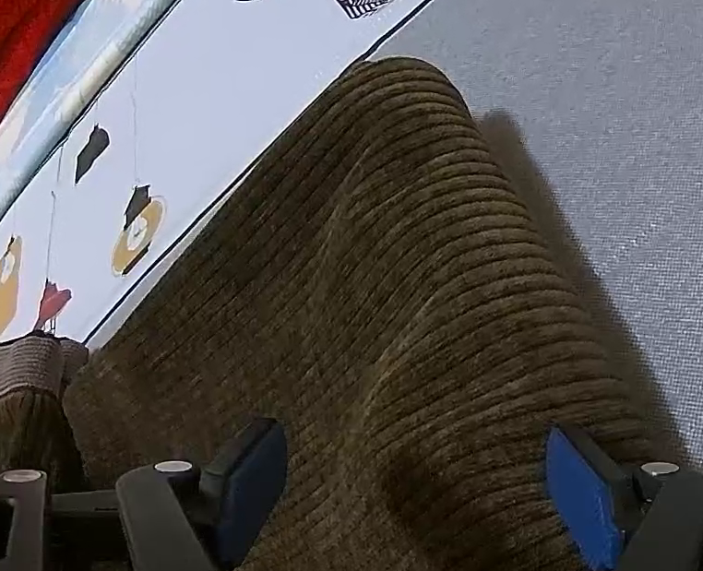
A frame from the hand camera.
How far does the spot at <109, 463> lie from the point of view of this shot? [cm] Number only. 33.7
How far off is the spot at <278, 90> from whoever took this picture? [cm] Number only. 41.3
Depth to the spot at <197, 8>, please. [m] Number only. 0.574
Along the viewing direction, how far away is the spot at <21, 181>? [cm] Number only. 73.1
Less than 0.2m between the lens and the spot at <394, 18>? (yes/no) no
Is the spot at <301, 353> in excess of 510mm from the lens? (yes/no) no
